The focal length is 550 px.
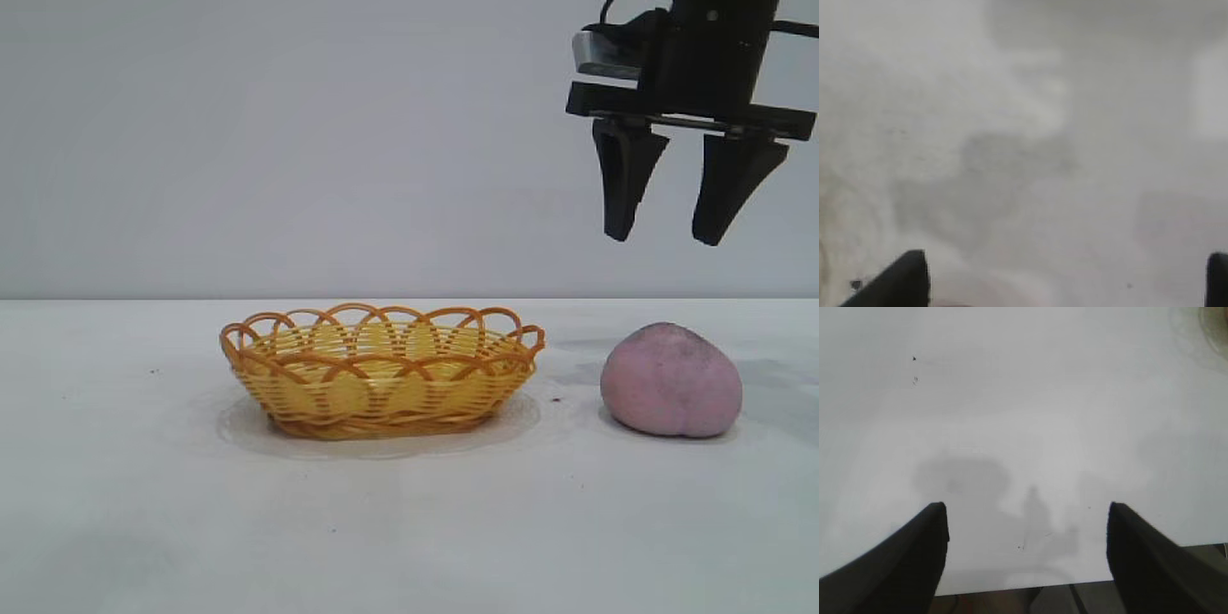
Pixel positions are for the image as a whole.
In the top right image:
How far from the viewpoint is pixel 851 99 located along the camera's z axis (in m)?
0.230

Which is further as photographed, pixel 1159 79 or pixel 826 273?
pixel 826 273

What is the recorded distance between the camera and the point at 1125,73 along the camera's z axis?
0.212 metres

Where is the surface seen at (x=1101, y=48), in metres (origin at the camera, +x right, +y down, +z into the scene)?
(0.030, -0.041, 0.212)

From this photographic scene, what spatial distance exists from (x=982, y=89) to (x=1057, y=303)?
0.301 ft

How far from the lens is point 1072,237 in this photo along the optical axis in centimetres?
22.3

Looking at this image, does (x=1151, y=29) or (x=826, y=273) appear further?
(x=826, y=273)

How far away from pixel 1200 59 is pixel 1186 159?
0.128 feet

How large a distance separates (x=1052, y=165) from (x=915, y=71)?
0.216 feet

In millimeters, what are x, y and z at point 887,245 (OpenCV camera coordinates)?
(-55, 38, 235)

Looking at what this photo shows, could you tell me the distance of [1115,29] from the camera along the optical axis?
0.692 ft

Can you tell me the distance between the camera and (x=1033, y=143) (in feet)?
0.724

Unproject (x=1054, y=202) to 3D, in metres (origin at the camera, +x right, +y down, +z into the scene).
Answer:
(0.012, 0.020, 0.222)

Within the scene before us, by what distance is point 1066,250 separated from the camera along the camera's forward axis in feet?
0.733

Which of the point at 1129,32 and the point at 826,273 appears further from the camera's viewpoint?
the point at 826,273

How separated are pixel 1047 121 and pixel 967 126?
32 millimetres

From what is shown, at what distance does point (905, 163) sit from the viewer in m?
0.230

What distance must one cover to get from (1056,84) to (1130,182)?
49 millimetres

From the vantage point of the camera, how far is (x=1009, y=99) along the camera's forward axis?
0.220 m

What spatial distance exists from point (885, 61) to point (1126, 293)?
0.133 metres

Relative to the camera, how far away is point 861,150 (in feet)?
0.761
